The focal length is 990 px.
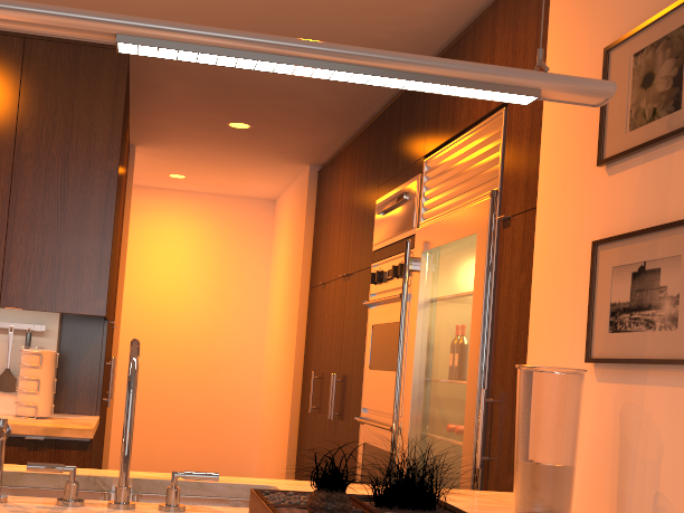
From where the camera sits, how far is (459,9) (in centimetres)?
377

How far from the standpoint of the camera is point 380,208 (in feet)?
15.6

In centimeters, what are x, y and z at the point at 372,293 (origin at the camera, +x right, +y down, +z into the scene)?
(15, 18, 485)

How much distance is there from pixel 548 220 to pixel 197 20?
193 centimetres

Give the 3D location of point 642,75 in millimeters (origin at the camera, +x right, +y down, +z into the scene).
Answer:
(687, -413, 2323)

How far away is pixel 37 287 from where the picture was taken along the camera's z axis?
4.19 metres

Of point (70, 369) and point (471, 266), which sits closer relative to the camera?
point (471, 266)

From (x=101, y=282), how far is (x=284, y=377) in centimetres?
292

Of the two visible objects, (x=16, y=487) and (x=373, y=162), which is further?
(x=373, y=162)

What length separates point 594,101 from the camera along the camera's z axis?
2.18 meters

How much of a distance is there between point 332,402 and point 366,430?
719mm

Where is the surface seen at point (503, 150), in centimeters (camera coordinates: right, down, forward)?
(53, -35, 332)

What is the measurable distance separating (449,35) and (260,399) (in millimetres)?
4675

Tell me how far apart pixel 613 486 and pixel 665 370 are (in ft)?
1.10

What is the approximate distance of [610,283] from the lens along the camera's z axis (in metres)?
2.35

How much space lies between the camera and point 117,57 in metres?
4.36

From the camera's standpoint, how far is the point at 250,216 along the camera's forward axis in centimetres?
829

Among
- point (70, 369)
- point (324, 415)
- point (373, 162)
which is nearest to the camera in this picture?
point (70, 369)

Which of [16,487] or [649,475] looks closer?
[649,475]

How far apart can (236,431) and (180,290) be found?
4.13ft

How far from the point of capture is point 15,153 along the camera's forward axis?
423cm

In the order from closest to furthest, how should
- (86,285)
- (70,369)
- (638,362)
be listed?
(638,362)
(86,285)
(70,369)

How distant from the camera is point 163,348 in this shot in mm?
8037
